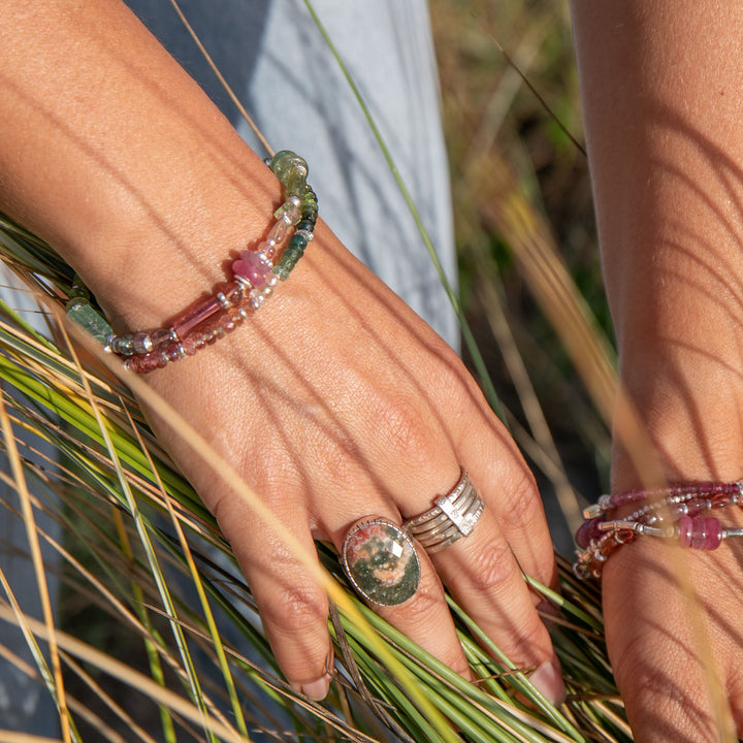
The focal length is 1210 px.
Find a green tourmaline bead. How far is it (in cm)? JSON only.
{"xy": [89, 320], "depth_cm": 28.0}
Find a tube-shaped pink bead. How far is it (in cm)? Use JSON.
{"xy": [196, 317], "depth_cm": 27.3}
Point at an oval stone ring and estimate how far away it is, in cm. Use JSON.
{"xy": [381, 561], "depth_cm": 27.9}
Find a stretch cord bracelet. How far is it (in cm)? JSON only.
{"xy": [230, 294], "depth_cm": 27.2}
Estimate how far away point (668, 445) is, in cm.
30.6
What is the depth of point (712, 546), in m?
0.29
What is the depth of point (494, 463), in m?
0.30
